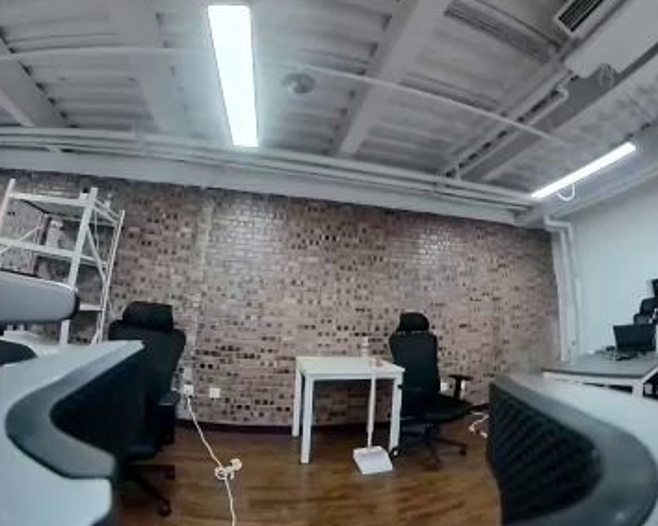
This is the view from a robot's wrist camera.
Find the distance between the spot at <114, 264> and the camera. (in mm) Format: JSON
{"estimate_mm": 2212}

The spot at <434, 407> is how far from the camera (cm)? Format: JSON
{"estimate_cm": 203.2}

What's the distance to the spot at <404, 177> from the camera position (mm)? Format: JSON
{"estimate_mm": 2760}

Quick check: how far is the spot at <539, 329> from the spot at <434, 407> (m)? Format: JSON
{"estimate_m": 2.398}

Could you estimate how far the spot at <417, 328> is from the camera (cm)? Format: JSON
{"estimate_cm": 253.9}

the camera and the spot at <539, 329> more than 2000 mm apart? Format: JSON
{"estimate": true}

